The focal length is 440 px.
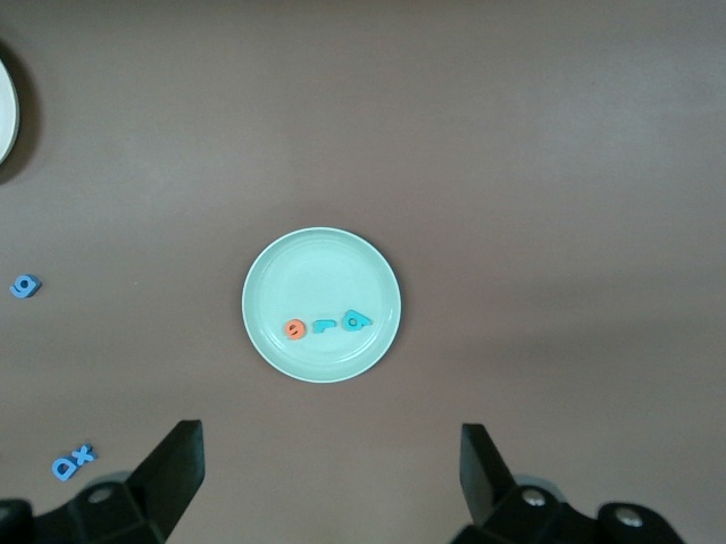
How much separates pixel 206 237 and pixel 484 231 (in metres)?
0.35

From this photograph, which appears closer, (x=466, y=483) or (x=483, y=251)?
(x=466, y=483)

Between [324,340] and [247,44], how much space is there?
378 mm

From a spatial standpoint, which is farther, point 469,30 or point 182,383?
point 182,383

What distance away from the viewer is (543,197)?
546 millimetres

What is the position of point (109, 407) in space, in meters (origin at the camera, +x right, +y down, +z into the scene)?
(-0.349, 0.186, 0.602)

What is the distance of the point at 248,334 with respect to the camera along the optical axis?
0.58 meters

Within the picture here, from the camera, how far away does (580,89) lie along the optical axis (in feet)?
1.73

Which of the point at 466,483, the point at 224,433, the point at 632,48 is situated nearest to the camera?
the point at 466,483

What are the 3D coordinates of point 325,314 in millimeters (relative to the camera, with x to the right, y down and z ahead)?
(-48, 54, 569)

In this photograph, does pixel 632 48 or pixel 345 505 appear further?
pixel 345 505

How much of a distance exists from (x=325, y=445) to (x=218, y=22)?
55.9 cm

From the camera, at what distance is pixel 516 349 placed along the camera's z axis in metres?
0.57

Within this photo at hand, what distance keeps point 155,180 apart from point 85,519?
0.53 meters

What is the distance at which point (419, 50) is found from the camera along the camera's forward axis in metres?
0.53

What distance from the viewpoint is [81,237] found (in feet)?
1.87

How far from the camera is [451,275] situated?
1.846 ft

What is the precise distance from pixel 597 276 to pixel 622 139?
172mm

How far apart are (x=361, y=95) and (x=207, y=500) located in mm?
587

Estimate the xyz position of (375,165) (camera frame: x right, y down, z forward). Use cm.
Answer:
(1.6, -13.3, 54.7)

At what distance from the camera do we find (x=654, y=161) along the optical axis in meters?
0.54

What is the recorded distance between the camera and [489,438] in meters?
0.13

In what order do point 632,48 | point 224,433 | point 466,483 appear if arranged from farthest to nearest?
point 224,433 → point 632,48 → point 466,483
